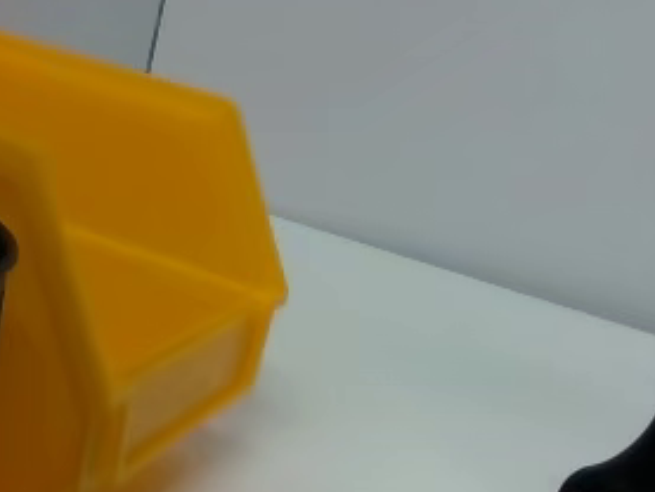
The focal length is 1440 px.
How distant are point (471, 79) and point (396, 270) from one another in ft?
0.379

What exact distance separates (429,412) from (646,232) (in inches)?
10.13

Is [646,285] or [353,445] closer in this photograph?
[353,445]

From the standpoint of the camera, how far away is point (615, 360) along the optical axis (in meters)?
0.736

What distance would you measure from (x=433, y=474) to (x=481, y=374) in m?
0.129

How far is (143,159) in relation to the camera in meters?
0.501

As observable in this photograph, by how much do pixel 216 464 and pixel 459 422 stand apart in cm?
13.7

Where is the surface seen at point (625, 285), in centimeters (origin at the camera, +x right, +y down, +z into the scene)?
(16.4, 2.2, 81.9)

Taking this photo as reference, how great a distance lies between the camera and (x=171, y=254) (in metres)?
0.504

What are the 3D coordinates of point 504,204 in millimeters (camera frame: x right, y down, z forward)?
(99, -23, 826)

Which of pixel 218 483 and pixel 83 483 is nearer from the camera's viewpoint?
pixel 83 483

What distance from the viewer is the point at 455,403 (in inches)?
24.38

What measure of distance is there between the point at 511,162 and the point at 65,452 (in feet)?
1.584

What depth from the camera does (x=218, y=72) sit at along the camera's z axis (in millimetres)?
851

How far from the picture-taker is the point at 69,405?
0.377 meters

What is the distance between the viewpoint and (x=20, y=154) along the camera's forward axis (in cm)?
36.8

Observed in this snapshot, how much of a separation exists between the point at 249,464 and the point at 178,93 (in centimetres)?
13.3

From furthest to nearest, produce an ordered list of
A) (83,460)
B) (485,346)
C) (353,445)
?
1. (485,346)
2. (353,445)
3. (83,460)

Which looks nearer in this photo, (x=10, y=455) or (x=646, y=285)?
(x=10, y=455)

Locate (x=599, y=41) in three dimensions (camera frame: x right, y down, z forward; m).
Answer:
(0.145, -0.110, 0.796)

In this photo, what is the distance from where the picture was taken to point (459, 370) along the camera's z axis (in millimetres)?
663

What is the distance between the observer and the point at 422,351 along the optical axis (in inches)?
26.62

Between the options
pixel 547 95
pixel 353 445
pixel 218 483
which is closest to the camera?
pixel 218 483
